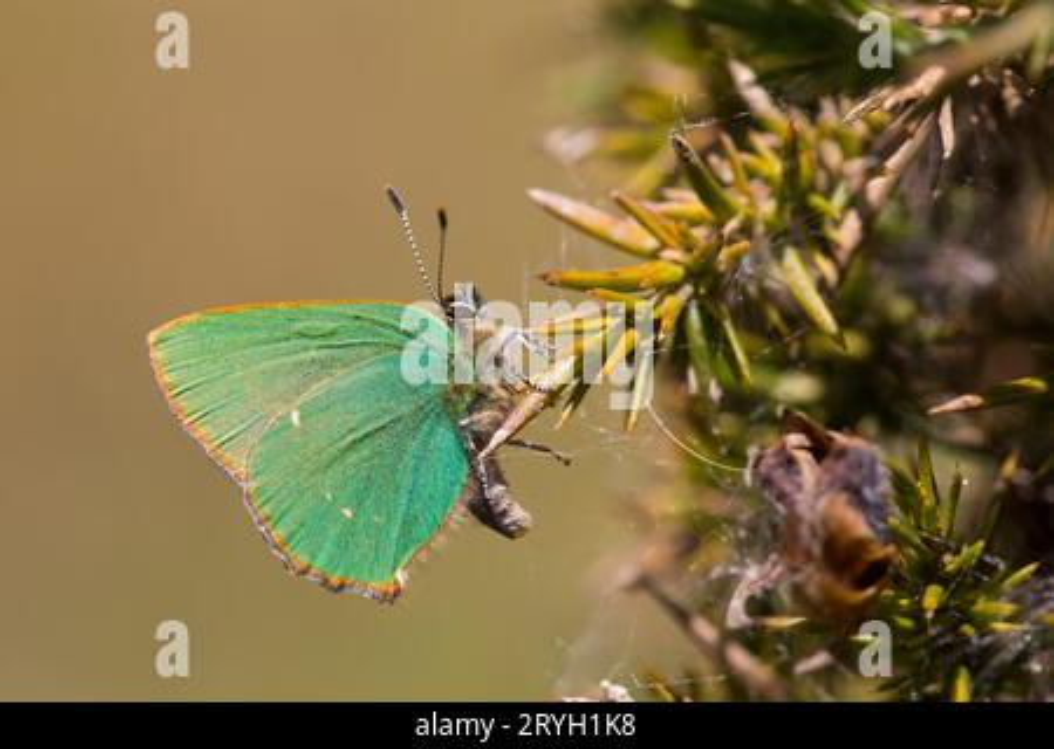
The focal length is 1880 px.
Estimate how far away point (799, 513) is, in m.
0.058
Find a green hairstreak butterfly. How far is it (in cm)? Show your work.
Location: (340, 431)
Opposite edges: (158, 328), (518, 534)
Size in the image = √((518 − 158)² + (534 − 328)²) = 415 px
True size ≈ 1.9 cm
Distance = focal length × true size / size in the image = 1880 × 1.9 / 415 = 8.6 cm
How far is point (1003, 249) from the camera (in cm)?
6.7
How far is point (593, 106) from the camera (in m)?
0.078
